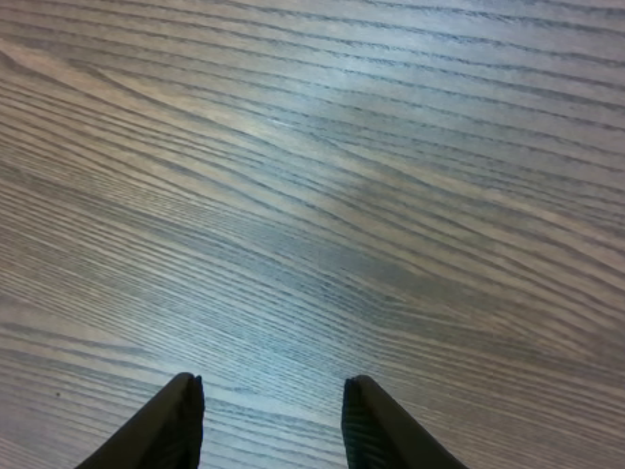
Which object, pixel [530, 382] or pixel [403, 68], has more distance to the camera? pixel [530, 382]
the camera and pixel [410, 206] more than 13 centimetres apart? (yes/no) yes
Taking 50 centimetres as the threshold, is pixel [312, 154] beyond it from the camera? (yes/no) no
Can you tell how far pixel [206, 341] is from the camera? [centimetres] 27.6
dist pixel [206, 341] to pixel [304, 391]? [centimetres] 6.9
